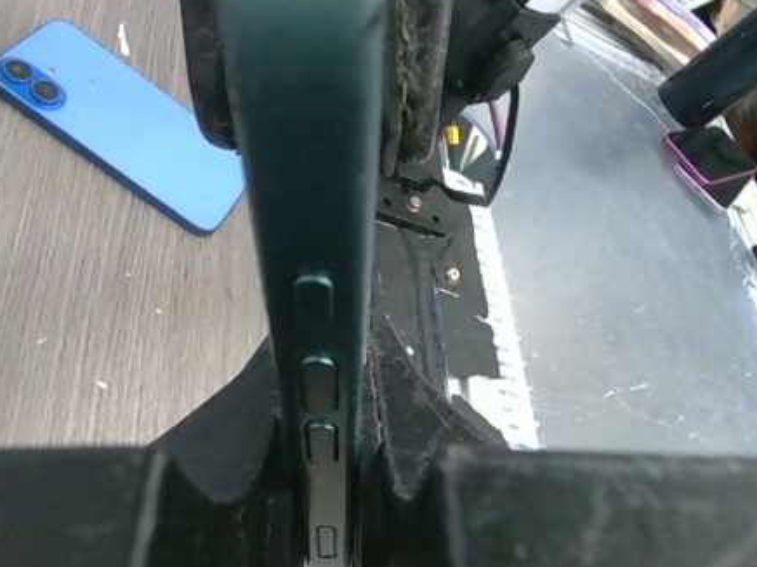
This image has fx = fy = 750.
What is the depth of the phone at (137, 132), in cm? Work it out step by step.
Real size ~ 14.7 cm
Edge pixels: (15, 45), (235, 203)
Size in the image = sqrt((235 - 15)**2 + (203 - 45)**2) = 271 px
Distance from the camera = focal length * real size / size in the image = 750 * 14.7 / 271 = 40.7 cm
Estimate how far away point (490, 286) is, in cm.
52.2
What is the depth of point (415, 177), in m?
0.527
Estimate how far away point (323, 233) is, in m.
0.062
